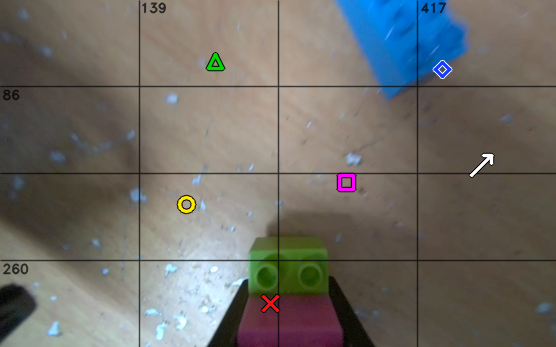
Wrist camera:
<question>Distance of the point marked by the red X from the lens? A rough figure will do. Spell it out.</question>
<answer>seven centimetres</answer>
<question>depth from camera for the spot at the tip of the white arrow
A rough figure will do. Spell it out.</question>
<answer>ten centimetres</answer>
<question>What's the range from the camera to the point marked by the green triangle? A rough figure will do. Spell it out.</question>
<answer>eleven centimetres</answer>
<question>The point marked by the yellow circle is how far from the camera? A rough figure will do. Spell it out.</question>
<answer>eleven centimetres</answer>
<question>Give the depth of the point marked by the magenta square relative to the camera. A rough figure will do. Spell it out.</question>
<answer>eleven centimetres</answer>
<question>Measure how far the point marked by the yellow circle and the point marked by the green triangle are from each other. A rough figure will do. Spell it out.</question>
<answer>seven centimetres</answer>
